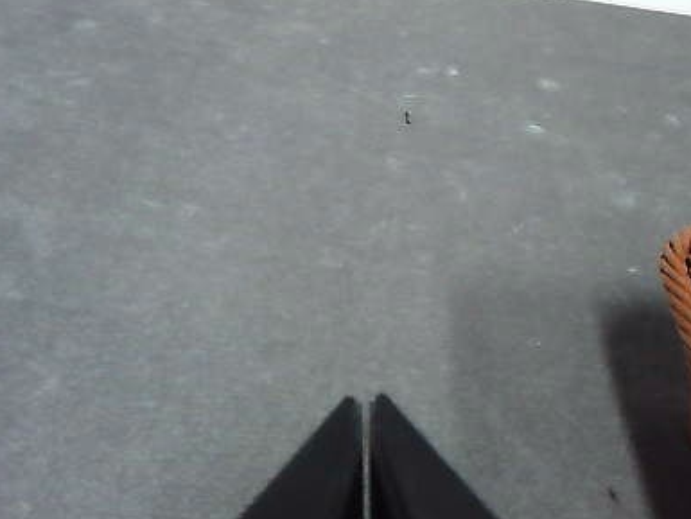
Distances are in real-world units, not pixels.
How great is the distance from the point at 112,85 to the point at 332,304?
0.217 m

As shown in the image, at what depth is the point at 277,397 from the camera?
0.957 feet

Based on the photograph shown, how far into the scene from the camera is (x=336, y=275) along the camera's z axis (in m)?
0.352

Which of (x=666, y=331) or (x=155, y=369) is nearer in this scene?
(x=155, y=369)

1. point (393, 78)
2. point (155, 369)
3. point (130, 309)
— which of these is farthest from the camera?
point (393, 78)

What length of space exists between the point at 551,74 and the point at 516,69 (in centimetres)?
2.6

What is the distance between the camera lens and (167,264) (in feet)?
1.125

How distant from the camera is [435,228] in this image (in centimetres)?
39.0

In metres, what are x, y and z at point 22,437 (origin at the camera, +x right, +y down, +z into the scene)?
(-0.102, 0.056, 0.266)

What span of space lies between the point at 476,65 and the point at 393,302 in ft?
0.907

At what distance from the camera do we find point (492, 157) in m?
0.456

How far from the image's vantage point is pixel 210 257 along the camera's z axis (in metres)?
0.351

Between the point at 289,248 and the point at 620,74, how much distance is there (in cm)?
33.7

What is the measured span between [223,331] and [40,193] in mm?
121

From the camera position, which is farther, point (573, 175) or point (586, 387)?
point (573, 175)

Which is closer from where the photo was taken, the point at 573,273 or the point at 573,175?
the point at 573,273

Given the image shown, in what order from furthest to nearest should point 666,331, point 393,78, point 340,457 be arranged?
point 393,78 > point 666,331 > point 340,457

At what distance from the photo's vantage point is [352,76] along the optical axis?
0.520m

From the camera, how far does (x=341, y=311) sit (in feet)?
1.093

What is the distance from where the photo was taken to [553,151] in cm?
47.1

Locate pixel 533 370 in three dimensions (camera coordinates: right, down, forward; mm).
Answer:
(73, 43, 318)

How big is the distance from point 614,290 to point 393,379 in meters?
0.124

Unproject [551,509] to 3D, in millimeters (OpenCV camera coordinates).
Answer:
(67, 81, 266)
